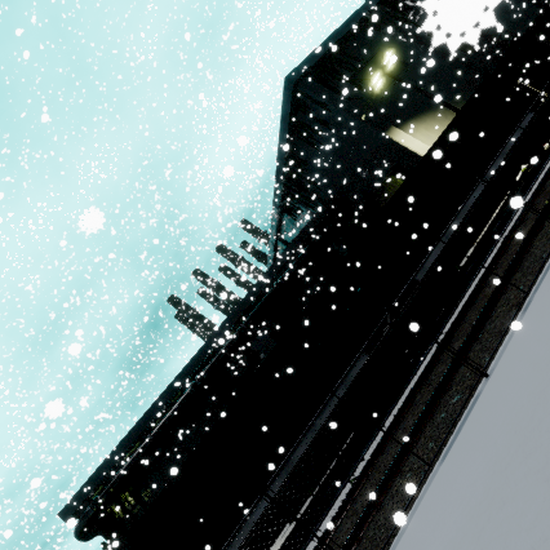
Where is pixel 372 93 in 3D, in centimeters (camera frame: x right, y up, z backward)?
(676, 1243, -3019)

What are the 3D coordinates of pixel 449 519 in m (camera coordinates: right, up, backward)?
(2.37, -3.34, -5.39)

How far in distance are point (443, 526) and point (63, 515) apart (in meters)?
27.6

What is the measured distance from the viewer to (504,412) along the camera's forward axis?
20.1ft

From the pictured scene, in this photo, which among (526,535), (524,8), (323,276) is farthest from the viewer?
(524,8)

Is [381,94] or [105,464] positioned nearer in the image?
[105,464]

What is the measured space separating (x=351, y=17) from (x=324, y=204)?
13571 mm

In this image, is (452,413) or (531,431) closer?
(531,431)

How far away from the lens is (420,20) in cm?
3409

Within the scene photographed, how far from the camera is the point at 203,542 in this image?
10.7 meters

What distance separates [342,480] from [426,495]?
5.74 m

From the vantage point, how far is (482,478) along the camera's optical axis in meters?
5.37

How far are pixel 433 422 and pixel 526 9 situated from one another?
131 ft

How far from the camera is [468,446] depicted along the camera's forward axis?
6451 mm

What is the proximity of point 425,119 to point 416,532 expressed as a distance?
2859 centimetres

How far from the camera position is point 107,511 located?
2535 centimetres

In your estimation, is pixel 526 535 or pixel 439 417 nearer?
pixel 526 535

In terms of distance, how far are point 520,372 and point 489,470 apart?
6.28 feet

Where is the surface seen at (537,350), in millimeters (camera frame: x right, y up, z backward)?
(4170, -1235, -6573)

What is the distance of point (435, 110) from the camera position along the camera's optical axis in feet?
97.8

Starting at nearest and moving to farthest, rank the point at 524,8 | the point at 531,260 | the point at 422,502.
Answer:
the point at 422,502 → the point at 531,260 → the point at 524,8

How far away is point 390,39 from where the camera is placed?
32.9m

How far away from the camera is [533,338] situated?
23.0ft
